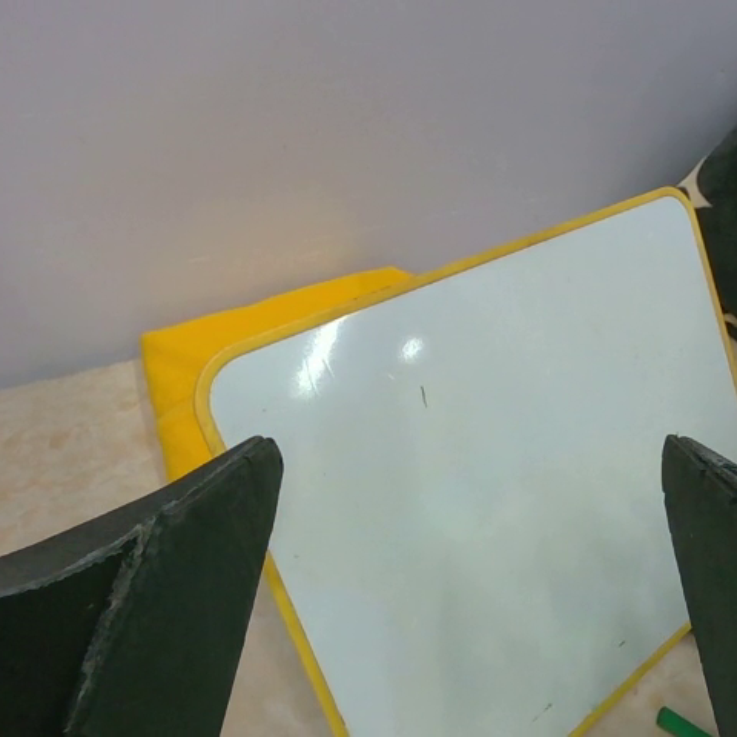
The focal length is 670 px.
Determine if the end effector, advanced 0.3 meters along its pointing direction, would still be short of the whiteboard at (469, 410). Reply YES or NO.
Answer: NO.
